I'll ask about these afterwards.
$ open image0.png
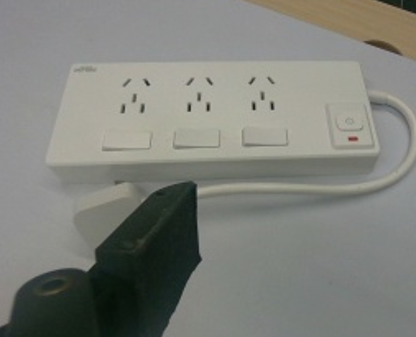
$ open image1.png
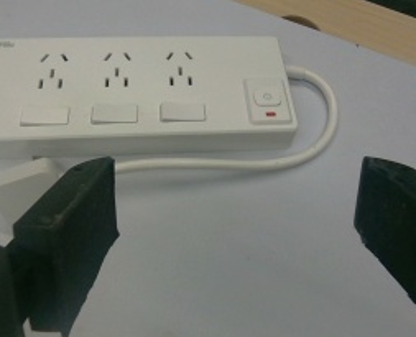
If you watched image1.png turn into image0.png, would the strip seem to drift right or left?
right

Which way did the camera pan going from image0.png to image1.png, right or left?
right

